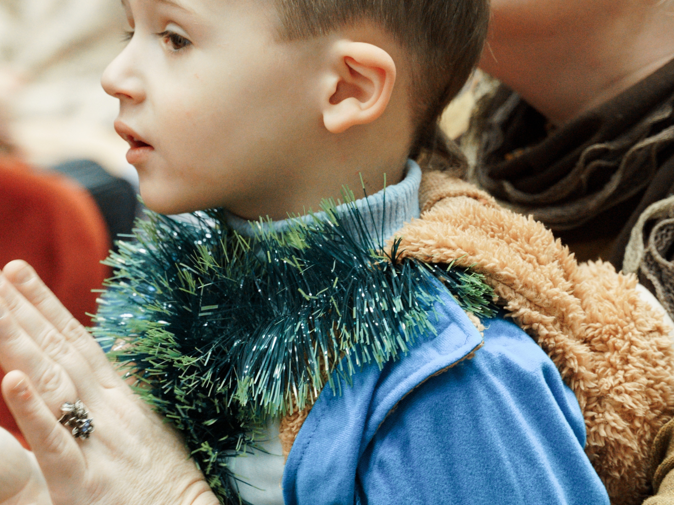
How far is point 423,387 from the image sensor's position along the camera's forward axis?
96cm

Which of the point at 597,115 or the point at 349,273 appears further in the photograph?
the point at 597,115

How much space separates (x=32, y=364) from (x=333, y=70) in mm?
267

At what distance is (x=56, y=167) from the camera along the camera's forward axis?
2111mm

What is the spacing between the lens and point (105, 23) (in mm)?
2928

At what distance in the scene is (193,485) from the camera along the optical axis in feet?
3.30

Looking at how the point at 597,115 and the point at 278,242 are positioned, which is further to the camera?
the point at 597,115

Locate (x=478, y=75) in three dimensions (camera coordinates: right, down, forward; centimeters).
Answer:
(14, -17, 153)

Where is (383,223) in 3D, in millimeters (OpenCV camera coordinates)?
(30, -19, 1043)

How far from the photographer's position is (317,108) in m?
1.03

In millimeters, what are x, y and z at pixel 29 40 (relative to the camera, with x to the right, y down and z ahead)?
(-588, -405, 2994)

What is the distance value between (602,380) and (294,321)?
201 millimetres

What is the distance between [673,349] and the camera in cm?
108

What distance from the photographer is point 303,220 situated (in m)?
1.00

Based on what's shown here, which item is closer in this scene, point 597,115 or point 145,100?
point 145,100

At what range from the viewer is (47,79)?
9.76 feet

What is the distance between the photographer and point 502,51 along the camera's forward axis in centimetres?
134

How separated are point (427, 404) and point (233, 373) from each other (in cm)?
14

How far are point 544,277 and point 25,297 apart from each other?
326 mm

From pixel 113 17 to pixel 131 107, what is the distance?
195 cm

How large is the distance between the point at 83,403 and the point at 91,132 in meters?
1.91
